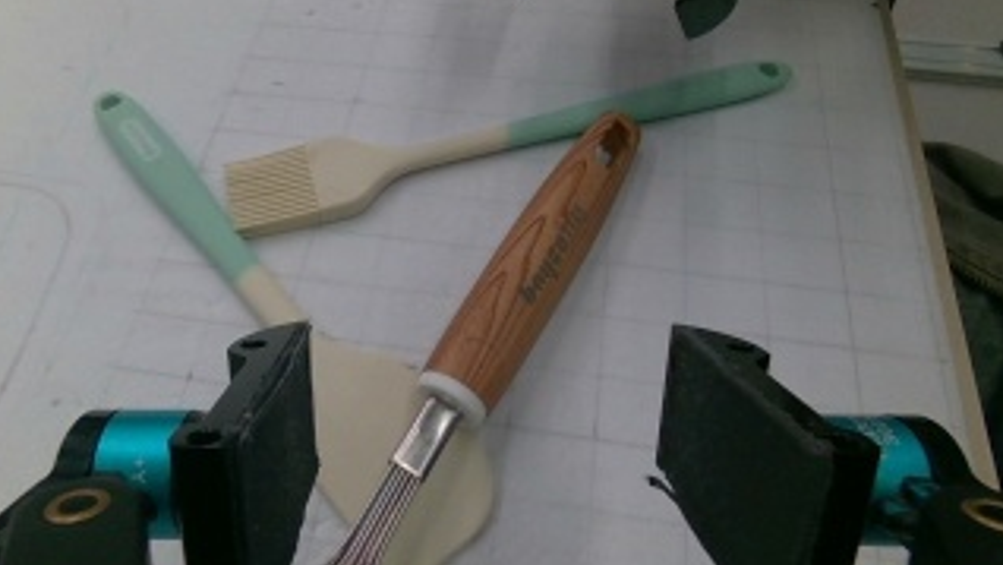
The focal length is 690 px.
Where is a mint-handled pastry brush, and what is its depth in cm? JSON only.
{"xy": [307, 184], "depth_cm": 22.5}
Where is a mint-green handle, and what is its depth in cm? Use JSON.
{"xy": [146, 149], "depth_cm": 23.6}
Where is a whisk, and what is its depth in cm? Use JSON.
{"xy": [493, 329], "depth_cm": 18.0}
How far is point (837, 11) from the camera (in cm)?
26.4
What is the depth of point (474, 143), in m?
0.233
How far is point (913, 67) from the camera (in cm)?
113.4
